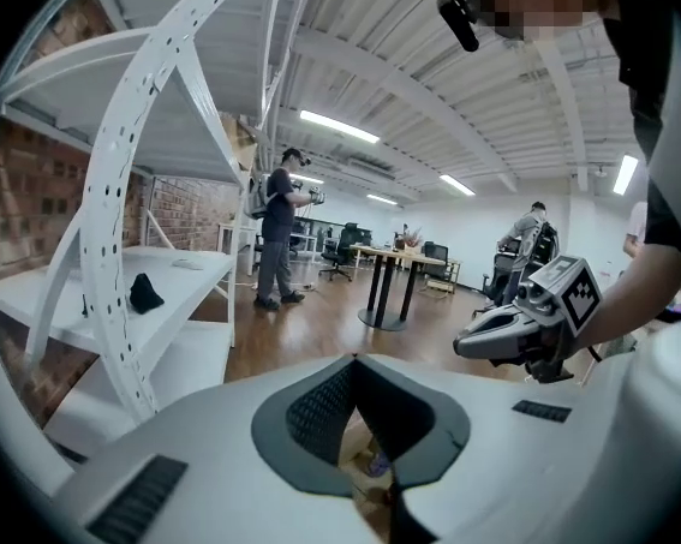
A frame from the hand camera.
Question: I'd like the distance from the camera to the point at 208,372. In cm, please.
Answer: 63.9cm

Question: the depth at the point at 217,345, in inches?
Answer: 32.5in

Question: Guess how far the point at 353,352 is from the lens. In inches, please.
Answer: 51.0in

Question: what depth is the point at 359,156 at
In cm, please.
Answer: 392.4cm

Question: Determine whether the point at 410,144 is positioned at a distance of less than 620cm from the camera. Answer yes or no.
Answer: Yes

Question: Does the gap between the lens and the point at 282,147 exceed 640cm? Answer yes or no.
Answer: No

